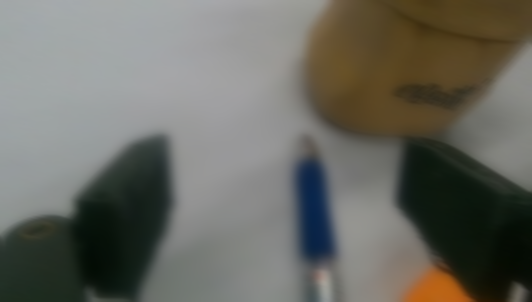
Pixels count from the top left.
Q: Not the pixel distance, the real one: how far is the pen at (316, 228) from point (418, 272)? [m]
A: 0.044 metres.
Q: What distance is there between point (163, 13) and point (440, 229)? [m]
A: 0.179 metres.
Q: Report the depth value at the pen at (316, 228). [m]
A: 0.120 metres.
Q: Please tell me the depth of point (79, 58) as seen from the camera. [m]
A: 0.160 metres.
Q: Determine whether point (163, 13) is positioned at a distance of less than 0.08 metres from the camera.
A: No.
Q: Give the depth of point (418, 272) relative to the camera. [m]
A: 0.128 metres.
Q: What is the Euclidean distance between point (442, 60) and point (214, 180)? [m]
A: 0.096 metres.
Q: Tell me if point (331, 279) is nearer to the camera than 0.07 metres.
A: No.
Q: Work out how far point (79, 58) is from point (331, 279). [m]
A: 0.151 metres.
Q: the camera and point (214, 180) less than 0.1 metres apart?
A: No.
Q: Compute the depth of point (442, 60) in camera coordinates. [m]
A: 0.124 metres.
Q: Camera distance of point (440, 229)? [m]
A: 0.079 metres.
